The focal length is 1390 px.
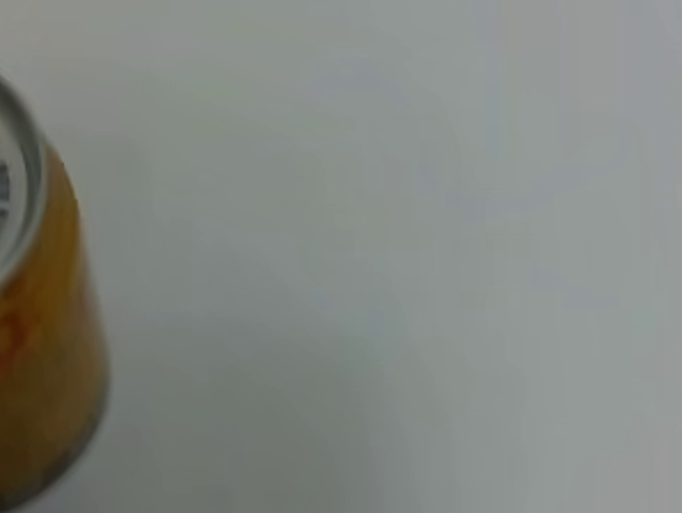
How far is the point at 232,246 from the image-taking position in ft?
1.061

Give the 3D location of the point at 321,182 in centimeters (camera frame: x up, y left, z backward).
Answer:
(1.8, 0.5, -33.3)

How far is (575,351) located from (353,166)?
69 mm

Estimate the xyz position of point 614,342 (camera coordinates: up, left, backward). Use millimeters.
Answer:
(-20, -63, -320)

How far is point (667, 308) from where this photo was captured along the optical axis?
1.068ft

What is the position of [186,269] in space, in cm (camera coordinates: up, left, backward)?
(-0.3, 3.5, -32.0)

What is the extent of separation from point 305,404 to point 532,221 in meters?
0.073

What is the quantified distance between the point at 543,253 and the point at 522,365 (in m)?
0.030

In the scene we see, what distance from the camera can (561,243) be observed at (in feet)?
1.086

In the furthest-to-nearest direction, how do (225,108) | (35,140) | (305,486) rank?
1. (225,108)
2. (305,486)
3. (35,140)

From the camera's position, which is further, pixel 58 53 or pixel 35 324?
pixel 58 53

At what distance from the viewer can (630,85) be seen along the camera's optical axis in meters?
0.354

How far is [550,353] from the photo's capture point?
0.317 m

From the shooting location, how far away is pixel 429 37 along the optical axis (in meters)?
0.356

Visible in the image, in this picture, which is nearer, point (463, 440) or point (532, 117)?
point (463, 440)

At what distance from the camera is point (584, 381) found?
1.032ft

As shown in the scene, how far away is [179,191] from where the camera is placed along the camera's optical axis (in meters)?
0.329

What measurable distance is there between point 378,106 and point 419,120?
11mm

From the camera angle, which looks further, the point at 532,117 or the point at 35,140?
the point at 532,117

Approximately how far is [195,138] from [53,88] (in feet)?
0.121

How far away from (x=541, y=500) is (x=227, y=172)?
0.106m

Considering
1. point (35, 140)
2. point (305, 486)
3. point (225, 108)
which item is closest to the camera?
point (35, 140)

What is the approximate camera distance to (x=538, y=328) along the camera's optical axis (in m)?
0.320
